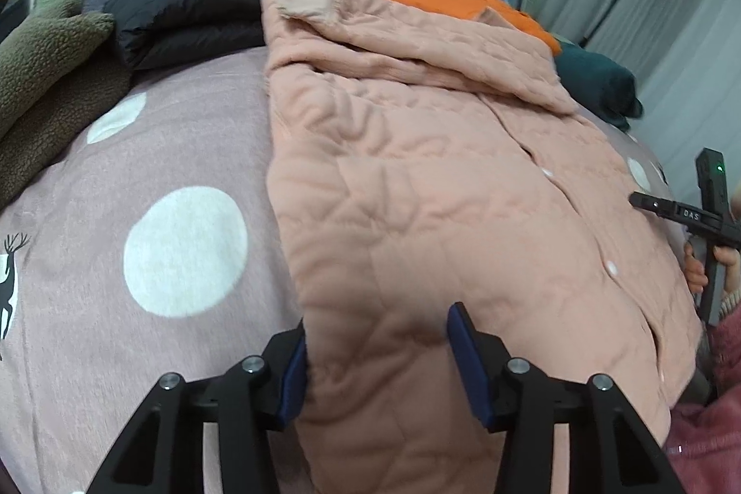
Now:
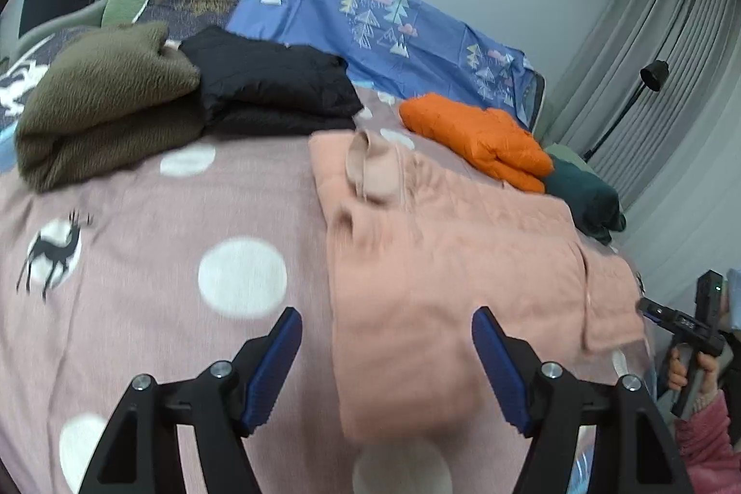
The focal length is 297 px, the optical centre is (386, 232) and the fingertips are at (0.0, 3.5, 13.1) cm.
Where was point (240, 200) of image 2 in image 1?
[174, 137]
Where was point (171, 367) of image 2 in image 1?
[120, 411]
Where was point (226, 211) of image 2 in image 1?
[157, 158]
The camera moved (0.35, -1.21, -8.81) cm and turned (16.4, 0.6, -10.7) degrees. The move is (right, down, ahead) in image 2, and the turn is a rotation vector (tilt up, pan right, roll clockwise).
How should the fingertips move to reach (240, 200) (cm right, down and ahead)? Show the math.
In image 1: (174, 137)
Lens distortion: too large to triangulate
Depth ≈ 25.8 cm
Right of the camera ≈ -13.9 cm
Down from the camera ≈ -3.0 cm
From the fingertips = (right, down, depth) − fingertips = (-13.9, -3.0, 25.8) − (0.0, 3.5, 13.1) = (-13.9, -6.5, 12.7) cm
Would closing now pinch that exact spot? no
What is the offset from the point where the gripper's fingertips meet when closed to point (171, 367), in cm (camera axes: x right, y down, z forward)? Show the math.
In image 1: (120, 411)
Lens distortion: too large to triangulate
Depth ≈ 13.3 cm
Right of the camera ≈ -13.3 cm
Down from the camera ≈ 8.4 cm
From the fingertips = (right, down, depth) − fingertips = (-13.3, 8.4, 13.3) − (0.0, 3.5, 13.1) = (-13.3, 4.9, 0.2) cm
Would closing now pinch that exact spot? no
